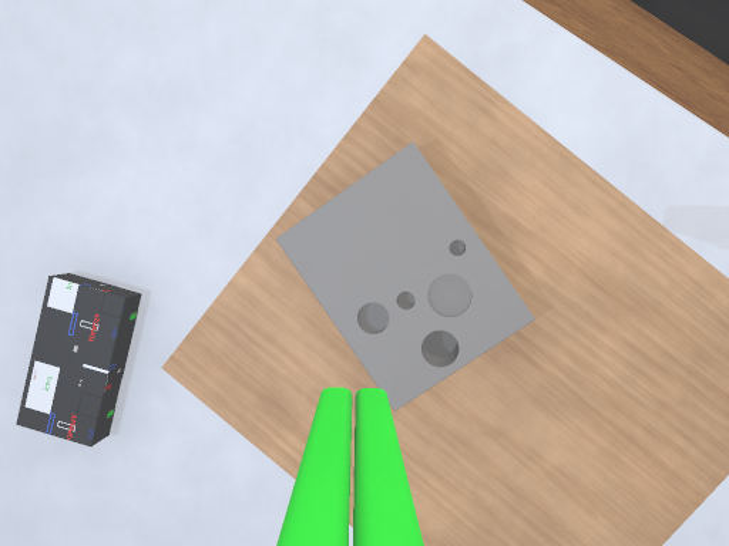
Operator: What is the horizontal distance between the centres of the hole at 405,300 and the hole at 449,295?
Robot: roughly 0.03 m
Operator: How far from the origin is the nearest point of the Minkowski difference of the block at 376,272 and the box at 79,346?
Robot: roughly 0.12 m
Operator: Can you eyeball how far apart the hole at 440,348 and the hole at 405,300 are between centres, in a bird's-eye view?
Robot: roughly 0.04 m
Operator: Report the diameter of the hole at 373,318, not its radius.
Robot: roughly 0.02 m
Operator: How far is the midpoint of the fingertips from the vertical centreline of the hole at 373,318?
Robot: roughly 0.04 m
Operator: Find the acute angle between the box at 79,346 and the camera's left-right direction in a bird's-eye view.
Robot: roughly 75°
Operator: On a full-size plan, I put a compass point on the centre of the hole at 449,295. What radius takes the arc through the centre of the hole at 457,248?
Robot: roughly 0.03 m
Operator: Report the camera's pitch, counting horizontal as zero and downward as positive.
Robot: roughly 83°
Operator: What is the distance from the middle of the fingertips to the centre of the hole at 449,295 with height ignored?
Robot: roughly 0.03 m
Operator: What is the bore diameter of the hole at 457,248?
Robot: roughly 0.01 m
